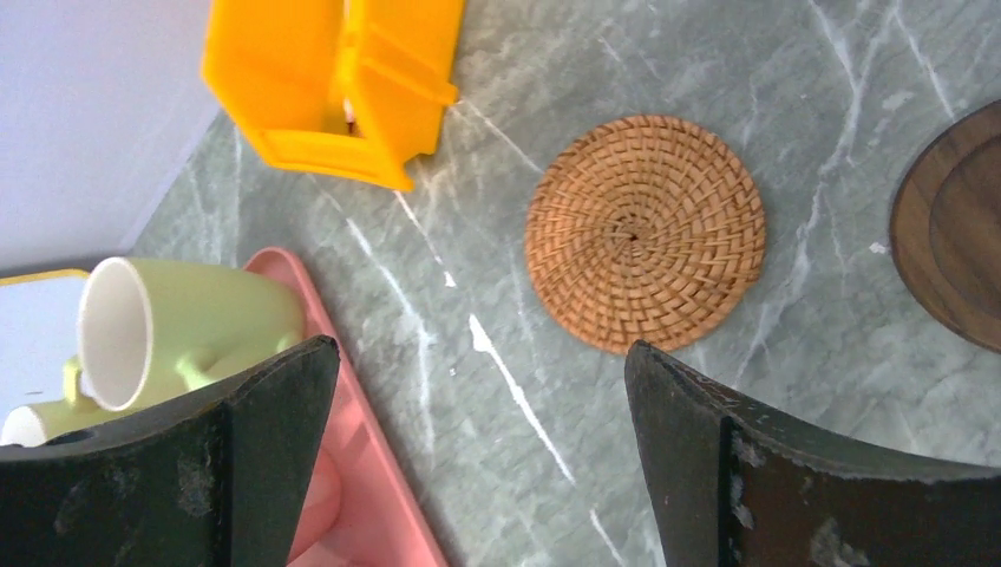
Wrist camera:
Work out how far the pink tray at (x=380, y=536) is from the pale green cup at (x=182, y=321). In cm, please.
16.6 centimetres

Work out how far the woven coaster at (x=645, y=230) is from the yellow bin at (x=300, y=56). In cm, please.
23.9 centimetres

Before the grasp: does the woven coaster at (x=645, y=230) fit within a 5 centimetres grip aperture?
nope

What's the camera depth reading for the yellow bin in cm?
31.4 centimetres

